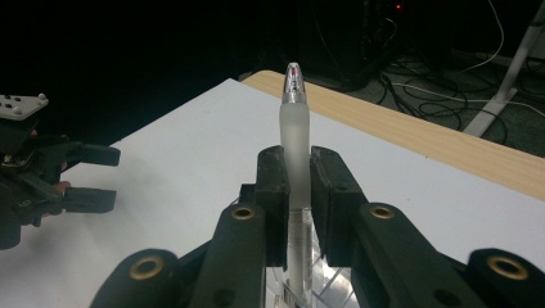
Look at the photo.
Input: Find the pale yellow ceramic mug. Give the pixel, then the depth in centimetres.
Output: No pale yellow ceramic mug in view.
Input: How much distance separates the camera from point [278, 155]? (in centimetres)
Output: 10
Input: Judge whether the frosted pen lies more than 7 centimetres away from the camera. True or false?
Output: True.
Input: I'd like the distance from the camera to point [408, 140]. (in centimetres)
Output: 41
